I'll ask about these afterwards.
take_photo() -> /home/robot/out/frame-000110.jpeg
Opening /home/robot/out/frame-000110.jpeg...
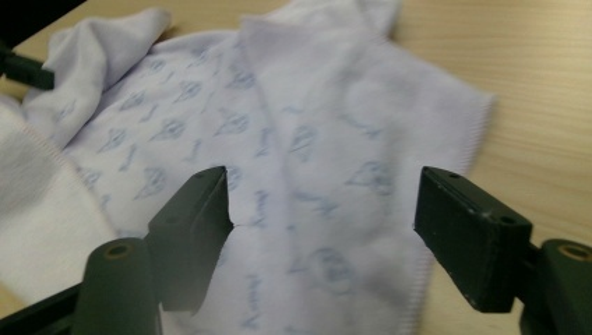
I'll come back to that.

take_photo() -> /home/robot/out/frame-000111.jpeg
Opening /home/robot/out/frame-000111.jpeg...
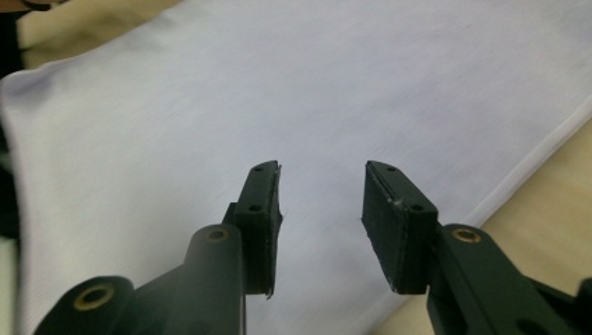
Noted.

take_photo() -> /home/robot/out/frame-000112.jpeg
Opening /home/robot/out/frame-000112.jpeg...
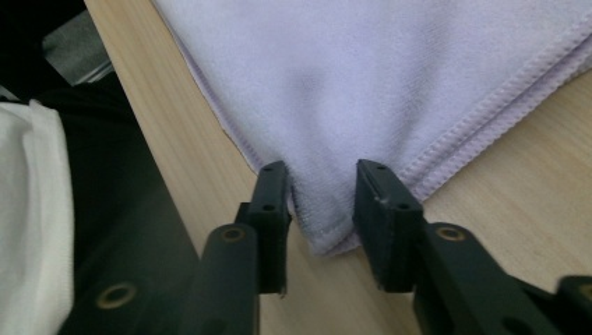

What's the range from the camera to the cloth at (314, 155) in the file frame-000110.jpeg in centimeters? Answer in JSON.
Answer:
{"value_cm": 19.2}
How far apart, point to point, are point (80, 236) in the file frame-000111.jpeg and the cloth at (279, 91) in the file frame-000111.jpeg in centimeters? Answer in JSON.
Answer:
{"value_cm": 17.0}
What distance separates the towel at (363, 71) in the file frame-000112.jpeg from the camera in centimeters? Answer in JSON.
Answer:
{"value_cm": 13.4}
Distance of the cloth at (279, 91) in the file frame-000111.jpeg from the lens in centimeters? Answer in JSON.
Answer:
{"value_cm": 23.0}
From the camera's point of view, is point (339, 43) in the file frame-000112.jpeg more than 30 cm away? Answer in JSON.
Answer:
{"value": false}
